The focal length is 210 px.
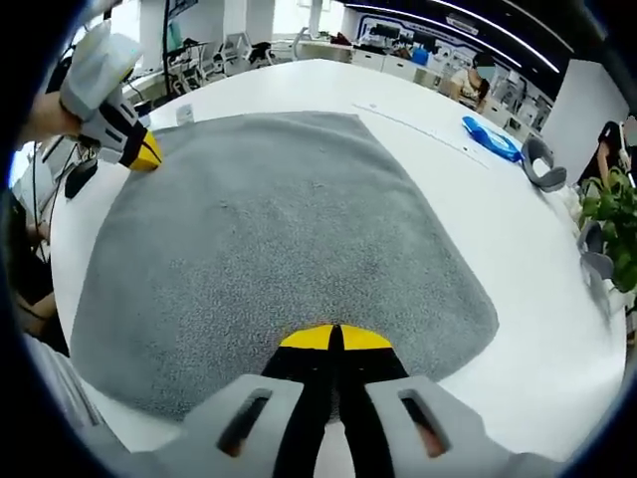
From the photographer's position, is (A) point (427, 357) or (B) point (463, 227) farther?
(B) point (463, 227)

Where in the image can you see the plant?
(610,215)

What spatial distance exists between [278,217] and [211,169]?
0.339ft

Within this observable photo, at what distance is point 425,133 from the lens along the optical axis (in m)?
0.321

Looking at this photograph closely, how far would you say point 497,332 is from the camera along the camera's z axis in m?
0.124

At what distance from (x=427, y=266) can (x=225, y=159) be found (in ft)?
0.729

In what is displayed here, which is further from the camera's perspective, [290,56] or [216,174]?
[290,56]

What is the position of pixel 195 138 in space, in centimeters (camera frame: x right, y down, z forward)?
(-18.6, -12.9, 22.7)

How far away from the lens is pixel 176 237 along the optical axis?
0.137 meters

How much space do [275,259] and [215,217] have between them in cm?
6.5

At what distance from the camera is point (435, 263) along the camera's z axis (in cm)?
14.9

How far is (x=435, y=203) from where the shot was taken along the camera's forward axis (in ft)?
0.673

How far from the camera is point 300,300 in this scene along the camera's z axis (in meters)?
0.124

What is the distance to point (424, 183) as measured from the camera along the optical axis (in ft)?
0.733

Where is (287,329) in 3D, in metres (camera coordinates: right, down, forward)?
(-0.025, 0.057, 0.113)

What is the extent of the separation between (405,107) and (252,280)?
47.9cm

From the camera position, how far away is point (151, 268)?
0.386 ft

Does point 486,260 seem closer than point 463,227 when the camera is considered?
Yes
